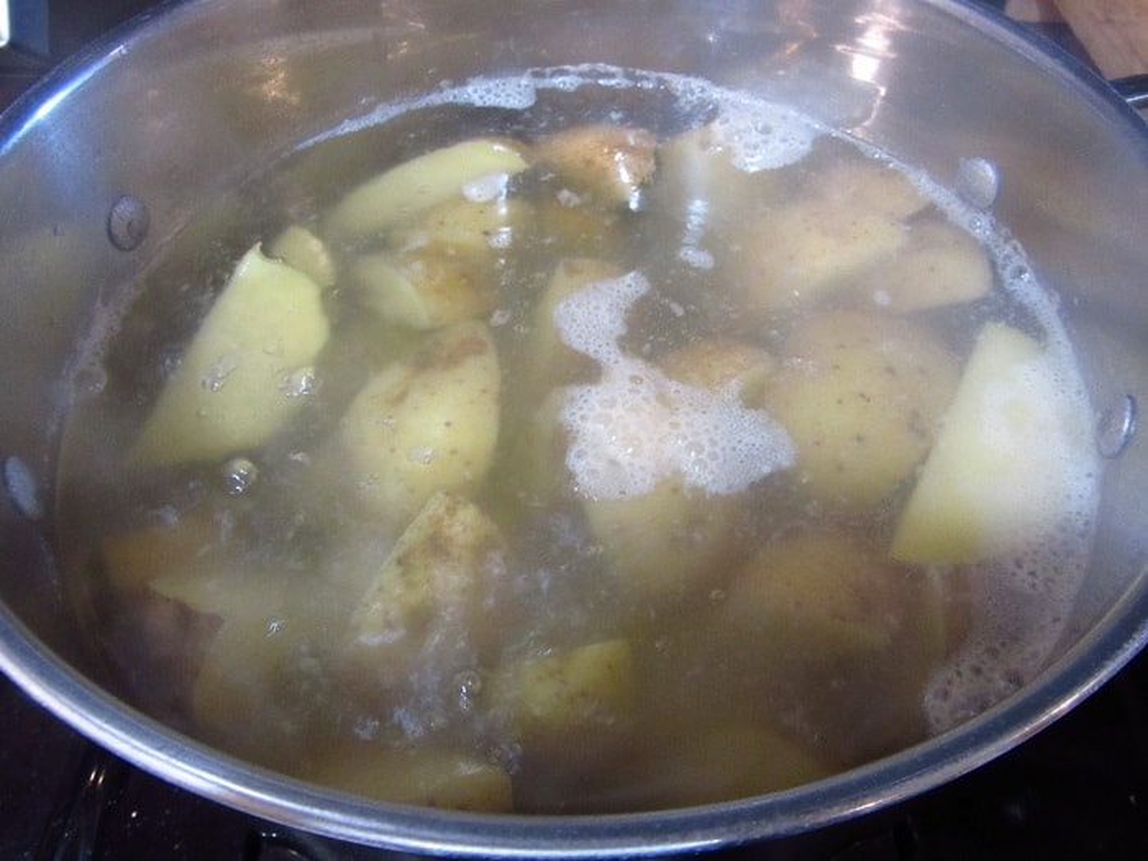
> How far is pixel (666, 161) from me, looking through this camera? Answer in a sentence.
Relative to the camera, pixel (666, 161) sits at a depth of 41.2cm.
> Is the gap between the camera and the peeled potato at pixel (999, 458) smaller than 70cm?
Yes.
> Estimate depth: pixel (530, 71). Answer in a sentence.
Pixel (530, 71) has a depth from the camera of 43.4cm.
